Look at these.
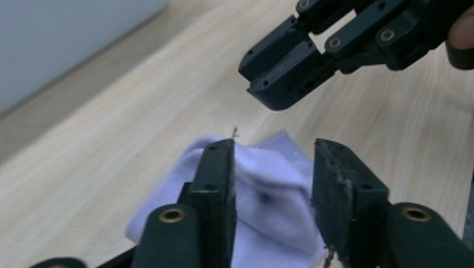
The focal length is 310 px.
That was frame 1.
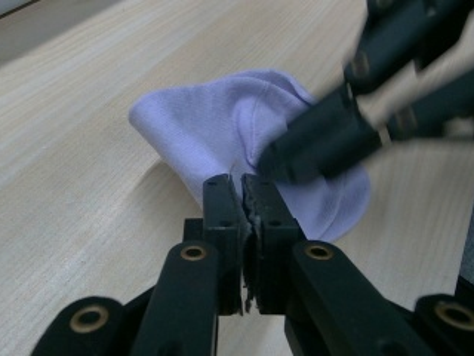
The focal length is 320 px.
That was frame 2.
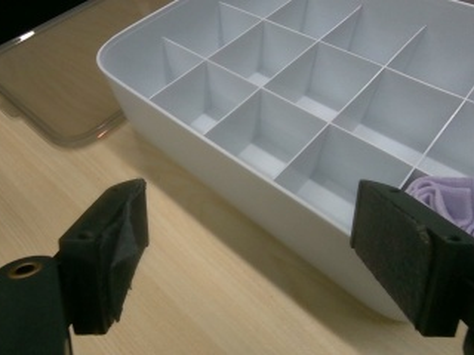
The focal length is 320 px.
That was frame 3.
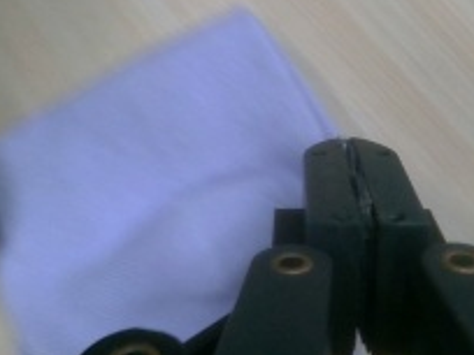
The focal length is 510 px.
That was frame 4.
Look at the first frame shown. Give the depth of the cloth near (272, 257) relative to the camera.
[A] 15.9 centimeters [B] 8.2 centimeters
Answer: A
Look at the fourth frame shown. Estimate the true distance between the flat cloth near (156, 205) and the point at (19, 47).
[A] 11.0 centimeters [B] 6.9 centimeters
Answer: B
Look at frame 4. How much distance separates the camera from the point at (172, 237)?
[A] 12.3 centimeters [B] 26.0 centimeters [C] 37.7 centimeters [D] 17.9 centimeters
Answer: A
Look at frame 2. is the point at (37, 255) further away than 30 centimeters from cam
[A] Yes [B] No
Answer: B
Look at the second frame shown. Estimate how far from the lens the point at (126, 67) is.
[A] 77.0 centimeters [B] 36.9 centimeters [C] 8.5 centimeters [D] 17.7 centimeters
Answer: D
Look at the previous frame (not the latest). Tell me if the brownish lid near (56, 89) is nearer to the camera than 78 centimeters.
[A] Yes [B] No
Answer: A
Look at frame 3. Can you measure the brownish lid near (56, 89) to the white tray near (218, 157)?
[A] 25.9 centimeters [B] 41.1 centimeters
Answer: A
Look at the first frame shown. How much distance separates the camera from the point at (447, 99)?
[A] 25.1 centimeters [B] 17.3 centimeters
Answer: A
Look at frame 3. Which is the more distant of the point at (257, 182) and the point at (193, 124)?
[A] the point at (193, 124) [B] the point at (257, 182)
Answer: A
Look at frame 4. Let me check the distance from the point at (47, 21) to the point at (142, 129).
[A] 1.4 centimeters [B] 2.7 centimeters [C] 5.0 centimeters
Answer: C
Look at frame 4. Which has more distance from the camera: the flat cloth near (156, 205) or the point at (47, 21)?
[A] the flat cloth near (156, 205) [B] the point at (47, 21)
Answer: B
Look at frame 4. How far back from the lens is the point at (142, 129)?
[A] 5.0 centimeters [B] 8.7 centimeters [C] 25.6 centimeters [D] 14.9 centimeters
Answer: D
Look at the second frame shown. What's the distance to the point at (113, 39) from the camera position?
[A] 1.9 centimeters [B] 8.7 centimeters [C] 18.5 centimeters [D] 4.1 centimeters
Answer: C
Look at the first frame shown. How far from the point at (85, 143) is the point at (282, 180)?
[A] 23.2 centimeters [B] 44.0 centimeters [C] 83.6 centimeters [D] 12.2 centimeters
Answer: D
